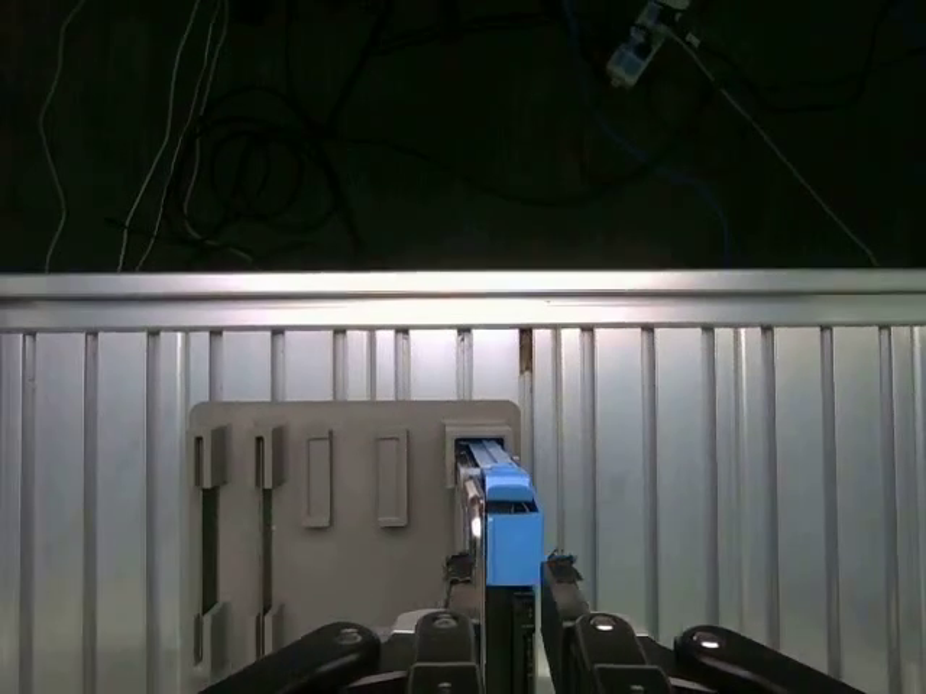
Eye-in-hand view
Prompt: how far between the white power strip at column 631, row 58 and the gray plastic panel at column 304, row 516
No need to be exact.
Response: 118cm

